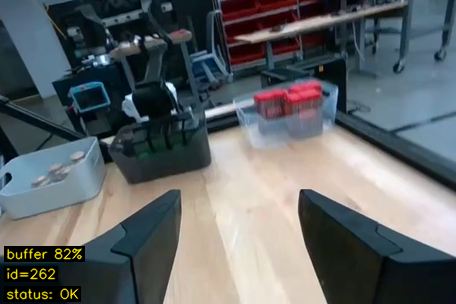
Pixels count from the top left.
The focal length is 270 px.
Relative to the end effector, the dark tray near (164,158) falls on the left.
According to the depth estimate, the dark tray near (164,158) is 518 mm from the camera.
